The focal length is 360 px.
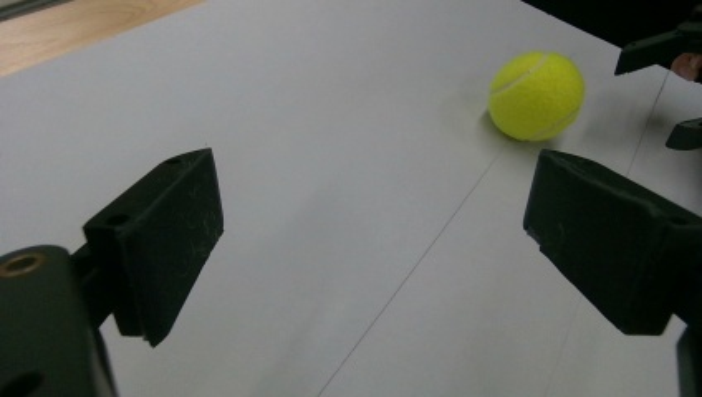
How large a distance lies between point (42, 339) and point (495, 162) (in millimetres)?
283

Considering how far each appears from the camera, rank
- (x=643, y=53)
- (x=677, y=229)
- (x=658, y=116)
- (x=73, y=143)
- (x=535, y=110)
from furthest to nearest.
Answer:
(x=658, y=116) → (x=643, y=53) → (x=535, y=110) → (x=73, y=143) → (x=677, y=229)

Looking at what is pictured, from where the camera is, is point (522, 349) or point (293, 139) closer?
point (522, 349)

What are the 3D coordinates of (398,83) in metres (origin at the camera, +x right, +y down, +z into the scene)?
(0.041, -0.101, 0.315)

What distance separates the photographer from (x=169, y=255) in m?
0.07

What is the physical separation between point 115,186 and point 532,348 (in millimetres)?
260

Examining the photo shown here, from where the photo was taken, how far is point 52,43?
1.006 feet

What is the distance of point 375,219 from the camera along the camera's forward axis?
0.757 ft

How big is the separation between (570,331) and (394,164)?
0.15 m

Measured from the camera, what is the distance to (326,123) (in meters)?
0.27

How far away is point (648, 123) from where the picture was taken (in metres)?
0.35

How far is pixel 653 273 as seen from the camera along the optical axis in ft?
0.20

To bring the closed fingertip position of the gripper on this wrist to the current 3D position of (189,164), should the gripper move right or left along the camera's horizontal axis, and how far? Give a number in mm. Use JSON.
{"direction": "left", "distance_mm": 43}

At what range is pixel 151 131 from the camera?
24.1 cm

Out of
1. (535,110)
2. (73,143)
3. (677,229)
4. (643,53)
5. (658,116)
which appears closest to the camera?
(677,229)

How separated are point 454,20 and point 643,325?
0.40 m

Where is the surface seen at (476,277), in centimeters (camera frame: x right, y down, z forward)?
(7.6, 4.8, 21.9)

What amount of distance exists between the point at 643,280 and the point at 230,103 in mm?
263

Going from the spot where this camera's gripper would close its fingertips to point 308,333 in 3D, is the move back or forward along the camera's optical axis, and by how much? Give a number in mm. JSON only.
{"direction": "forward", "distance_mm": 77}

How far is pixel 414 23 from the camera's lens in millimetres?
378

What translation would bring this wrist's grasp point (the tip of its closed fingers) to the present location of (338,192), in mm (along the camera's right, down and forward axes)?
(-13, 1, 130)

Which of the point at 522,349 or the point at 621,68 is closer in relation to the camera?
the point at 522,349

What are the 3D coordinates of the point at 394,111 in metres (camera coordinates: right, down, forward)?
(0.036, -0.071, 0.293)

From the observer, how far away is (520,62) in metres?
0.26

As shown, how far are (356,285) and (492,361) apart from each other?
0.08 m

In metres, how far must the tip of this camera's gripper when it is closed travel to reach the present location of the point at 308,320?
0.11

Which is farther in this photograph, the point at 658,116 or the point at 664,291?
the point at 658,116
